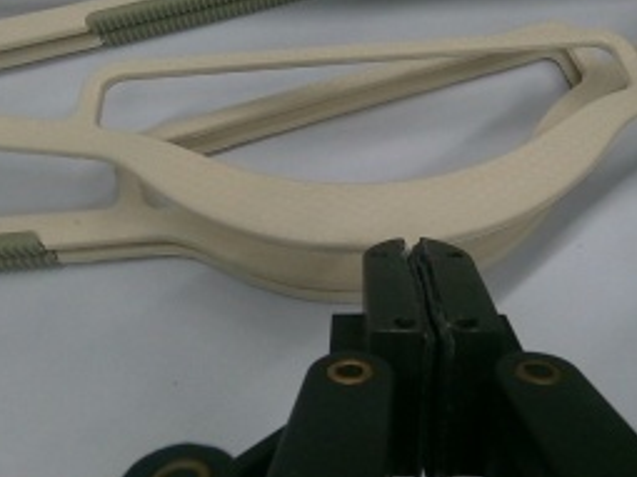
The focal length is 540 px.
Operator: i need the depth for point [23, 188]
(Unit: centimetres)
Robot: 16.8 cm
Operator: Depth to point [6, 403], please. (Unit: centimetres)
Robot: 14.3 cm
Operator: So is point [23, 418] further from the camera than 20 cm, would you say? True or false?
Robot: False
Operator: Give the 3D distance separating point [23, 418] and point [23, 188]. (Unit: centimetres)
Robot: 6.8 cm
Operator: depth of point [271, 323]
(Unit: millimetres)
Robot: 149 mm
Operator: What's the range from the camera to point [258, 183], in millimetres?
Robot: 111 mm
